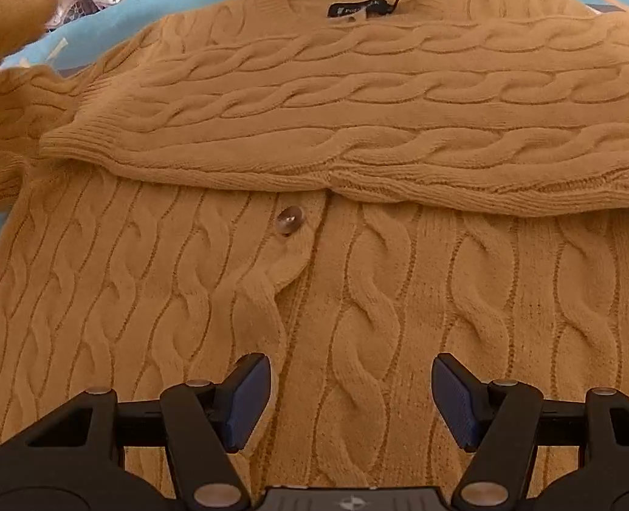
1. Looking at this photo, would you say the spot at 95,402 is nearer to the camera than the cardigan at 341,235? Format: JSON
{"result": true}
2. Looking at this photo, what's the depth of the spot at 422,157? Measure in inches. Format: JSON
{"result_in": 8.8}
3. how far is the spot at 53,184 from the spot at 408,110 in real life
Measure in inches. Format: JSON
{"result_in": 10.1}
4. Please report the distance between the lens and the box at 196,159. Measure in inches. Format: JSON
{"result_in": null}
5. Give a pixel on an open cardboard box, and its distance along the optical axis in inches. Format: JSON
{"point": null, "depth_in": null}
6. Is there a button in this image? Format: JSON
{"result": true}
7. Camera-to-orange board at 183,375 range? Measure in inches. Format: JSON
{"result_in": null}
